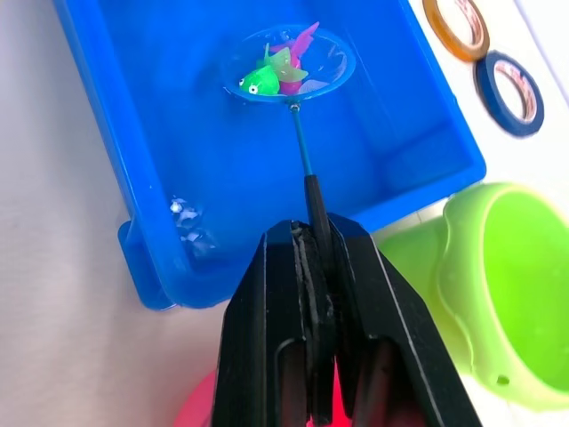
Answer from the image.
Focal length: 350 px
Query: delta depth the spot at pixel <539, 197> vs the spot at pixel <452, 281>? Reply in plain English.
Result: The spot at pixel <539, 197> sits deeper in the scene than the spot at pixel <452, 281>, by 3.2 cm.
Query: Depth to the spot at pixel <500, 348>, please. Reply in plain English.
Result: The camera is separated from the spot at pixel <500, 348> by 16.1 cm.
Query: Which one is more distant from the lens: the spot at pixel <504, 80> or the spot at pixel <447, 328>? Reply in plain English.
Result: Between the spot at pixel <504, 80> and the spot at pixel <447, 328>, the one lying at greater depth is the spot at pixel <504, 80>.
Query: Distance of the spot at pixel <106, 272> from the lens? Reply in plain English.
Result: The spot at pixel <106, 272> appears at a camera distance of 17.9 cm.
Query: At what distance from the camera does the spot at pixel <58, 330> appear? Reply in plain English.
Result: The distance from the camera to the spot at pixel <58, 330> comes out to 16.4 cm.
Query: How far apart, point to point, are the spot at pixel <447, 328> and the spot at pixel <452, 281>? Reply in plain English.
Result: A straight line from the spot at pixel <447, 328> to the spot at pixel <452, 281> would be 2.5 cm long.
